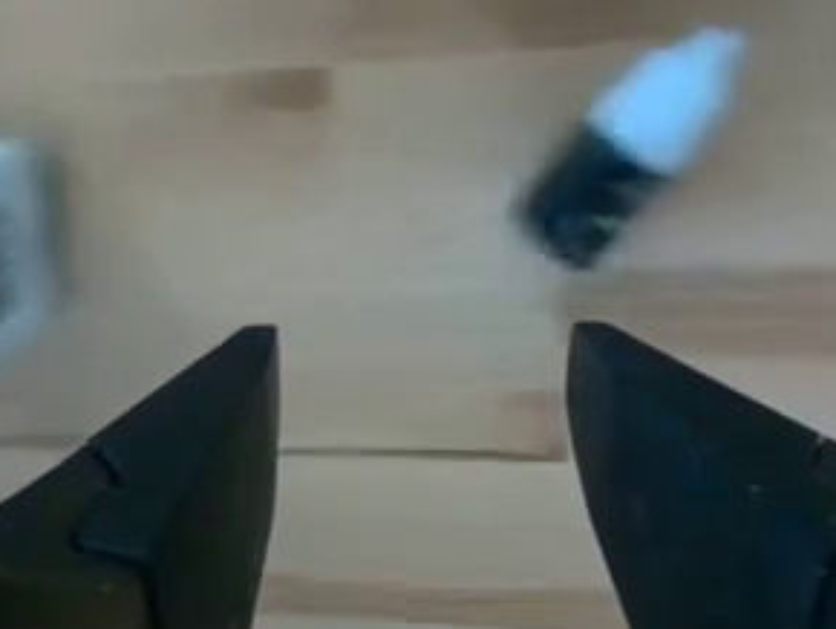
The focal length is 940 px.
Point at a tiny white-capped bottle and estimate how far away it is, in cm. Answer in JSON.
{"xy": [638, 137], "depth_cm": 16.0}
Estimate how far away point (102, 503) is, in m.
0.064
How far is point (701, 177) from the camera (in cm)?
17.6
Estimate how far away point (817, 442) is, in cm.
7.7
